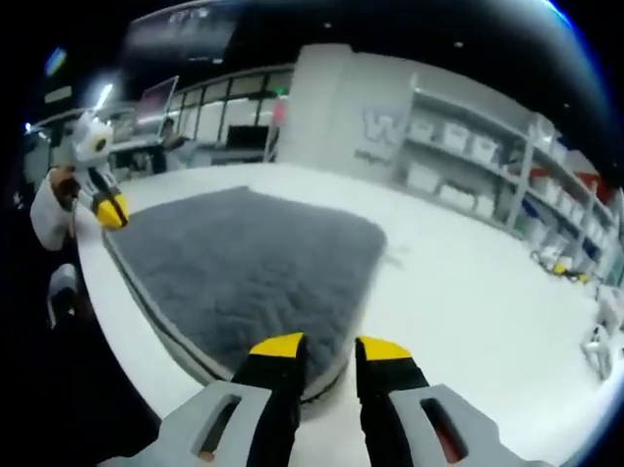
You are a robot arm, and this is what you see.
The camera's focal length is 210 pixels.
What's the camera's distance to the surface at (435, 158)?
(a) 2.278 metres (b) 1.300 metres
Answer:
a
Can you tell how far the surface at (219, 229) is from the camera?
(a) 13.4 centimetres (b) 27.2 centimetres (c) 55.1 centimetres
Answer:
b
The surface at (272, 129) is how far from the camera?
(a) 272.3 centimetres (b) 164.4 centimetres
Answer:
a
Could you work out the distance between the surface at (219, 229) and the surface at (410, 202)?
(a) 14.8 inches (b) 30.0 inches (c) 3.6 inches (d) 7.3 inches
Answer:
b
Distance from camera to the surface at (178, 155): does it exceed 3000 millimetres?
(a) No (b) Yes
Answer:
a
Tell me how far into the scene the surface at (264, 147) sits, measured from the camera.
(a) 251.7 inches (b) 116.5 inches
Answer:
b
